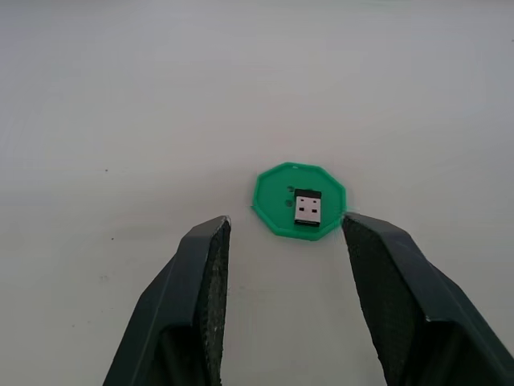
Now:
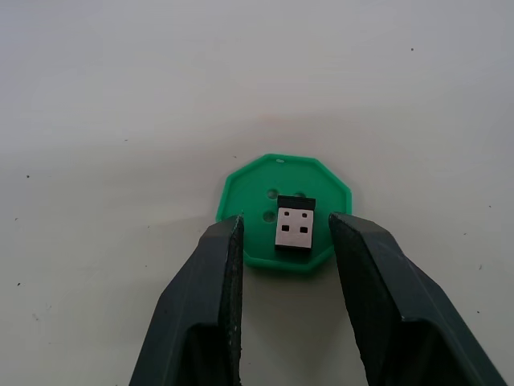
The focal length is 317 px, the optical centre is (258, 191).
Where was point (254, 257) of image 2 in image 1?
[281, 228]
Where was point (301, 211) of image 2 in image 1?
[312, 199]
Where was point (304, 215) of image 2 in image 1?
[314, 201]
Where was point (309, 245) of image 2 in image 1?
[319, 220]
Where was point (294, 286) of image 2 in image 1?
[308, 248]
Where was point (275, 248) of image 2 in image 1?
[295, 222]
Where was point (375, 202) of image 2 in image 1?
[362, 198]
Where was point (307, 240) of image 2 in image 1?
[317, 217]
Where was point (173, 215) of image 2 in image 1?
[216, 202]
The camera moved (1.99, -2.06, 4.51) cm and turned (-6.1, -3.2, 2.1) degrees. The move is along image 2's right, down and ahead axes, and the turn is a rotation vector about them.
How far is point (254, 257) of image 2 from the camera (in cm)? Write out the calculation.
In image 1: (281, 228)
Lens distortion: small
Without the rotation = (281, 228) rotated by (6.1, 3.2, -2.1) degrees = (299, 193)
Disparity in y = 193 - 257 = -64 px
Pixels from centre = 193 - 191 = 2 px
Depth = (focal length * move down - pixels from centre * move ahead) / disparity = (317 * (-2.06) - 2 * 4.51) / (-64) = (-653.02 - 9.02) / (-64) = -662.04 / (-64) = 10.3 cm
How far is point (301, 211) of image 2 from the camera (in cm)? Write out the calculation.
In image 1: (312, 199)
Lens distortion: small
Without the rotation = (312, 199) rotated by (6.1, 3.2, -2.1) degrees = (330, 163)
Disparity in y = 163 - 211 = -48 px
Pixels from centre = 163 - 191 = -28 px
Depth = (focal length * move down - pixels from centre * move ahead) / disparity = (317 * (-2.06) - (-28) * 4.51) / (-48) = (-653.02 - (-126.28)) / (-48) = -526.74 / (-48) = 11.0 cm
